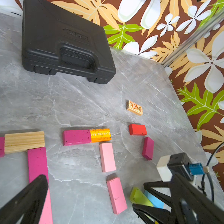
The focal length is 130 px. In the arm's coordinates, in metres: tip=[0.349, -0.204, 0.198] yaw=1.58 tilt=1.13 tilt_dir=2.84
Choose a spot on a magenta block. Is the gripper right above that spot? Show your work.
Magenta block: pixel (76, 137)
Going straight down, the gripper lands at: (53, 190)
Offset right in the picture ≈ 0.023 m
Offset up in the picture ≈ 0.093 m
Picture right, in the arm's axes = (cos(yaw), sin(yaw)) = (cos(1.58), sin(1.58)) = (-0.009, 1.000)
Picture up, in the arm's axes = (-sin(yaw), cos(yaw)) = (-1.000, -0.009)
Move = offset right × picture right + offset up × picture up = 0.023 × (-0.009, 1.000) + 0.093 × (-1.000, -0.009) = (-0.093, 0.022) m
Target = tip + move = (0.349, -0.204) + (-0.093, 0.022) = (0.256, -0.182) m
Length of the move = √((-0.093)² + 0.022²) = 0.096 m
Lined up (within 0.02 m)? 0.096 ≥ 0.02, so no
